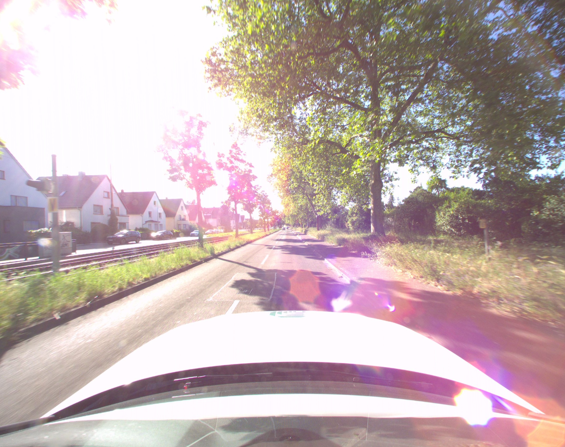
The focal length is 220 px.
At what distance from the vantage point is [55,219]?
33519mm

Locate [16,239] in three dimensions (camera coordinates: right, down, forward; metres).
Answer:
(-28.64, 1.71, 24.27)

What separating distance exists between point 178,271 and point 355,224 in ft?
90.5

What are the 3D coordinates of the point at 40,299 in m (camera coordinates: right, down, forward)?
(-4.26, 1.32, 3.97)

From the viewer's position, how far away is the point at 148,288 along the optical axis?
5.80 meters

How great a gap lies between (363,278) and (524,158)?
9.98 metres

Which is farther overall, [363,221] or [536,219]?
[363,221]

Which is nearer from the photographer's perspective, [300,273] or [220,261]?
[300,273]

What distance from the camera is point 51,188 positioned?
3616 centimetres

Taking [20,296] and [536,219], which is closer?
[20,296]

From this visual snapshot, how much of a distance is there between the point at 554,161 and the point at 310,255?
485 inches

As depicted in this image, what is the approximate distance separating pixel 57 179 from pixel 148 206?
14.7 meters

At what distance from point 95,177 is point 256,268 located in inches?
1706

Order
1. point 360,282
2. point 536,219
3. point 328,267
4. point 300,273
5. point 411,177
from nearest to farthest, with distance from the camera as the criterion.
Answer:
point 360,282 → point 300,273 → point 328,267 → point 536,219 → point 411,177

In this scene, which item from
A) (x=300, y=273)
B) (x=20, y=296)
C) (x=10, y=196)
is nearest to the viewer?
(x=20, y=296)

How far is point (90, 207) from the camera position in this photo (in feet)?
115

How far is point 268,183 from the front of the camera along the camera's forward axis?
3687cm

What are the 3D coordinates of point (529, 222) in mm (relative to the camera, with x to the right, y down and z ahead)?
(10564, -46, 9424)

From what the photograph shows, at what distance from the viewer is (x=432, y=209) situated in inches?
685

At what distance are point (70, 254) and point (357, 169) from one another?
1821 centimetres

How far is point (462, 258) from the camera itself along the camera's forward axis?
5456 millimetres

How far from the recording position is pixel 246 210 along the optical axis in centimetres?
3317

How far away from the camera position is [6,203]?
24.5m
